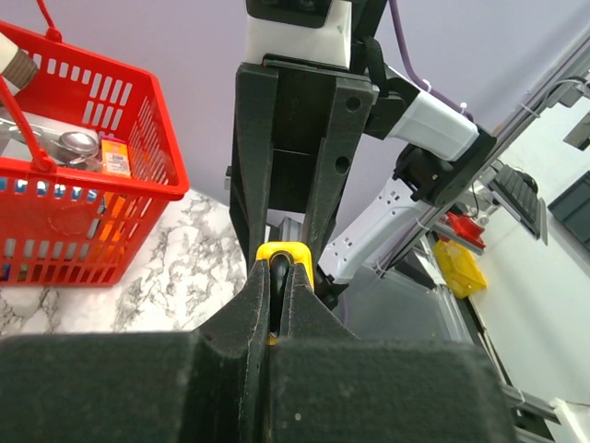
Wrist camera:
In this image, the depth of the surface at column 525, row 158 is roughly 290.3 centimeters.
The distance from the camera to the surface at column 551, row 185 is 258.7 centimeters.
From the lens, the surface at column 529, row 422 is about 83.4 centimeters away.
